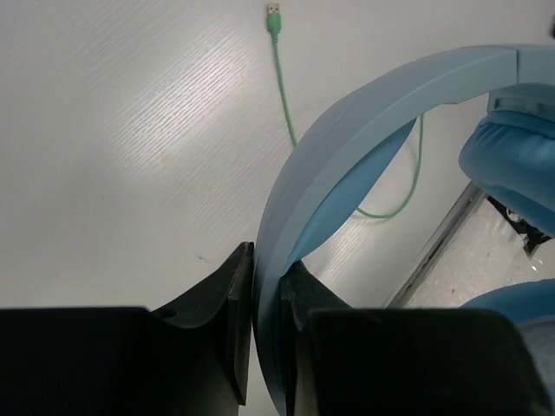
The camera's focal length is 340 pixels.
Camera distance of the spot at pixel column 25, row 115? [millimetres] Tell me briefly.

Estimated at 297mm.

what's the real distance the spot at pixel column 131, row 292 to the spot at pixel column 312, row 230
[millimetres] Tell me briefly.

About 259mm, straight-line.

what depth is the spot at pixel column 74, row 272 at
[millimetres] Tell me briefly.

Around 300mm.

